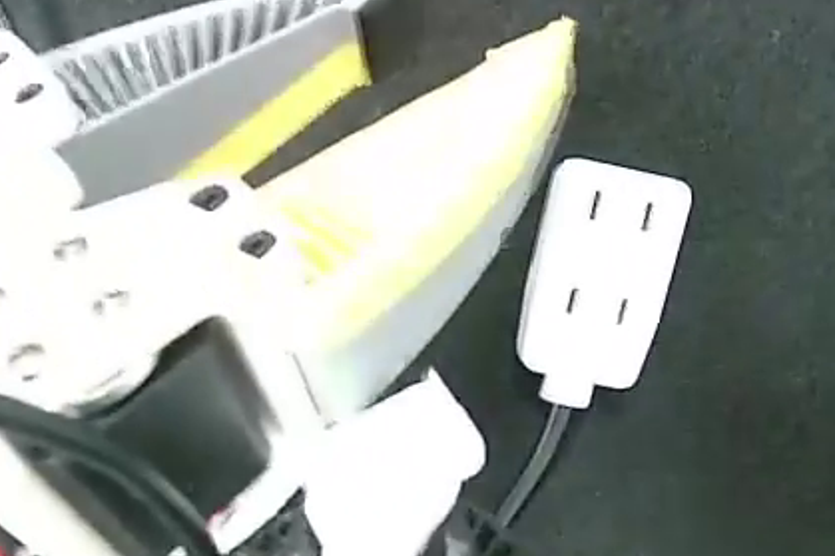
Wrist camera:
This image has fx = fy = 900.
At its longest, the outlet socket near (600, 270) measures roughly 5.7 centimeters.
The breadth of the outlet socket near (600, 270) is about 3.3 centimeters.
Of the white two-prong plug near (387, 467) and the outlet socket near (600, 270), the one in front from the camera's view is the white two-prong plug.
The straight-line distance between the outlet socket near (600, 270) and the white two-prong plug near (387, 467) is 10.3 centimeters.
